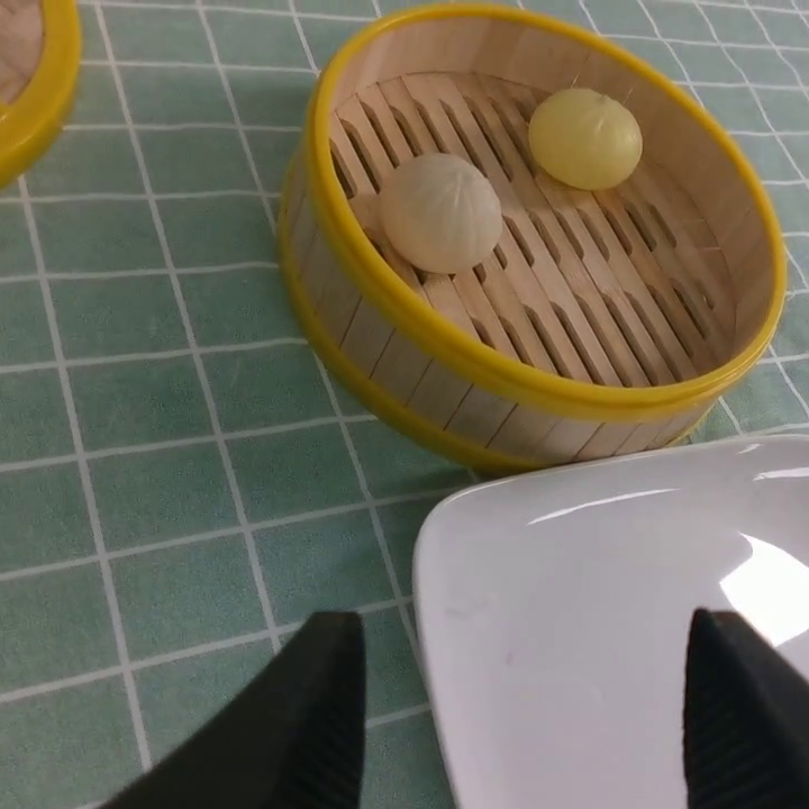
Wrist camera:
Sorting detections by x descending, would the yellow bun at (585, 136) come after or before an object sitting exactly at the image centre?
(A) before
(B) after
(A) before
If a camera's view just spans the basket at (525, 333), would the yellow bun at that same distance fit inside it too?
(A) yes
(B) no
(A) yes
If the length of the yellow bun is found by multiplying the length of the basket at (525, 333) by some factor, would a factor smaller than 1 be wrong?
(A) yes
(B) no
(B) no
